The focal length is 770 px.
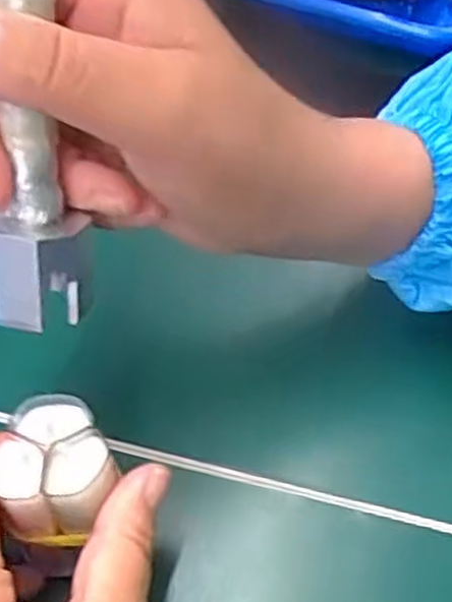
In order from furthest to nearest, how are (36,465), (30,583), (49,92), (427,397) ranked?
(427,397)
(30,583)
(36,465)
(49,92)

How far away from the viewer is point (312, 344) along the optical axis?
0.354 meters

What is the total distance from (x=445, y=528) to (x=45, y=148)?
18.7 cm

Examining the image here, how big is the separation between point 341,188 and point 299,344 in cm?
12.5

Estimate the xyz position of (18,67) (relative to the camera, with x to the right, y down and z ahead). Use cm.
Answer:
(-4.9, -5.6, 19.2)

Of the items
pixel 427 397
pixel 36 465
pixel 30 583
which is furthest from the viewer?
pixel 427 397

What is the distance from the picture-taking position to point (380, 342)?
350mm

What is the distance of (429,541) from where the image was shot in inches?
10.54

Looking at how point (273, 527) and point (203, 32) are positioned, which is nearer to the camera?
point (203, 32)

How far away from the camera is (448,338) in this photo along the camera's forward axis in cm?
34.1

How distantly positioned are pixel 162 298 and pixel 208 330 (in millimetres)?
26

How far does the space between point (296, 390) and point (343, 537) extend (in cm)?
9.9

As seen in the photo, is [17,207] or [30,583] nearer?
[17,207]

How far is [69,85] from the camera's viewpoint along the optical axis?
19.5 centimetres

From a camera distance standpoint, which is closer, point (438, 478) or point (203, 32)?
point (203, 32)

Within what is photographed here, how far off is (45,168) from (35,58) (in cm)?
3.9

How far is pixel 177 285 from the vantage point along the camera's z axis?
34.3 cm

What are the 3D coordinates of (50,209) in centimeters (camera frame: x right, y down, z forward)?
(-5.0, -2.6, 22.9)

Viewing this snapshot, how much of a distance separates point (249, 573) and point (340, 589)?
0.106ft

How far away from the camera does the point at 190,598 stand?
0.860 feet

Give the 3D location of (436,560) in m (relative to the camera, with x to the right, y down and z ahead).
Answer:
(0.075, 0.093, 0.265)

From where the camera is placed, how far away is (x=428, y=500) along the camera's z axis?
352 mm

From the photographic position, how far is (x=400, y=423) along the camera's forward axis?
1.164 feet
